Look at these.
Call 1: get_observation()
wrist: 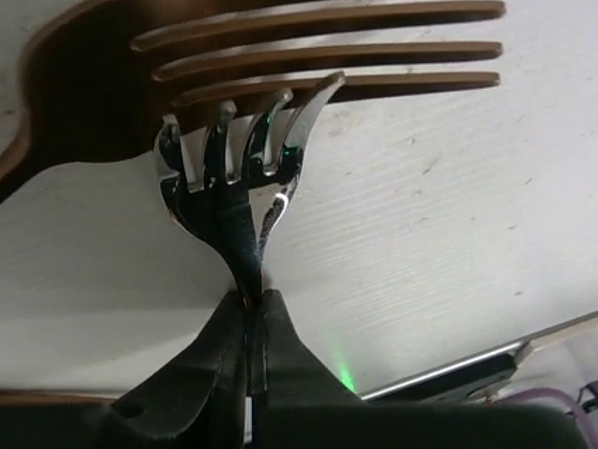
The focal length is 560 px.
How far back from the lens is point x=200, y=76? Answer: 8.1 cm.
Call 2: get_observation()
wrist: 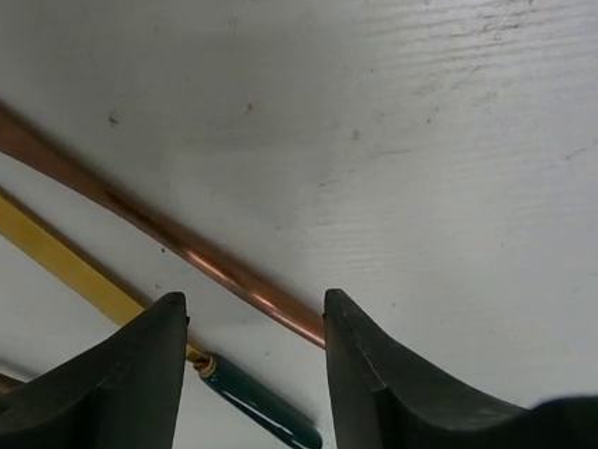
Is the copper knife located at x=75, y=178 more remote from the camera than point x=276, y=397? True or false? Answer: False.
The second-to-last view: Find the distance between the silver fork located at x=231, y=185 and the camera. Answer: 10.0 cm.
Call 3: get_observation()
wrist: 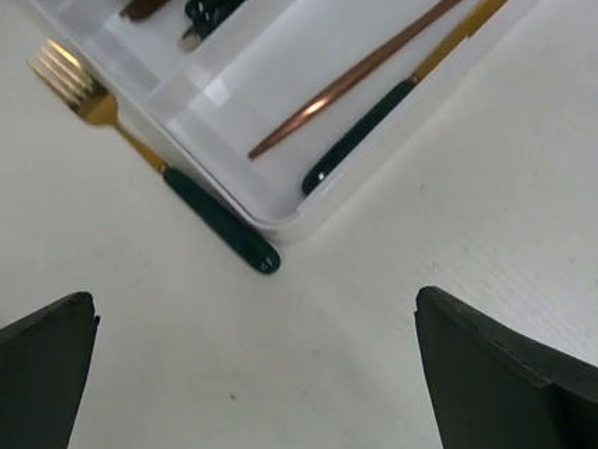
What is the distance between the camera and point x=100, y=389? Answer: 29.1 cm.
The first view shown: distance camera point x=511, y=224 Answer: 17.2 cm.
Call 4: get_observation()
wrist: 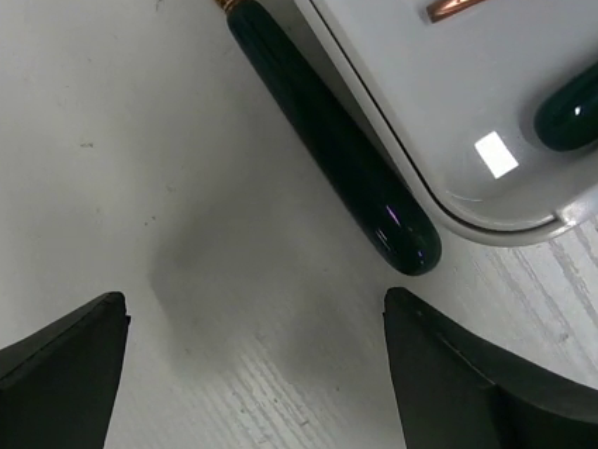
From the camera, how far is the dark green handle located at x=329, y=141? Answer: 14.1 cm.
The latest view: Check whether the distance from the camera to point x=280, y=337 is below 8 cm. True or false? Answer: False.
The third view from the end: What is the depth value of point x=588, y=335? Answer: 21.6 cm.
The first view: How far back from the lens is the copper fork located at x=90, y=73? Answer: 7.4 cm.
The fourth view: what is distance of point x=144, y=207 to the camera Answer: 16.0 cm.
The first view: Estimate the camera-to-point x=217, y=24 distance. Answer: 7.4 cm.
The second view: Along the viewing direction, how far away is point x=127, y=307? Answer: 18.2 cm.
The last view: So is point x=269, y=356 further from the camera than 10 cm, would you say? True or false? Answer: True.
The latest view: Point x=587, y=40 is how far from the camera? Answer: 13.2 cm.
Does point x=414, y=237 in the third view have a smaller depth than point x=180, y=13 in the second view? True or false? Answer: False.
